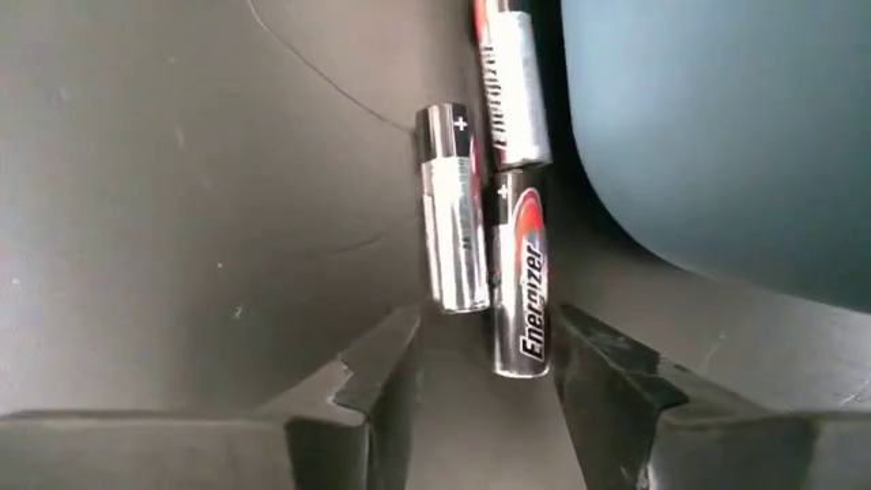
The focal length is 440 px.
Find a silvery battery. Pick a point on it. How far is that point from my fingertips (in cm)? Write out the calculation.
Where the fingertips would meet: pixel (482, 323), depth: about 10.9 cm
Silvery battery: pixel (445, 142), depth: about 10.8 cm
Forward = object depth - fingertip depth = 10.8 - 10.9 = -0.1 cm
Right of the fingertips: about -0.9 cm
Down from the fingertips: about -4.4 cm
Distance = sqrt(forward^2 + right^2 + down^2) = sqrt((-0.1)^2 + (-0.9)^2 + (-4.4)^2) = 4.5 cm
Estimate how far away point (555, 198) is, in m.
0.124
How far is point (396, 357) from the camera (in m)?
0.078
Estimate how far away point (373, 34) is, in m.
0.121
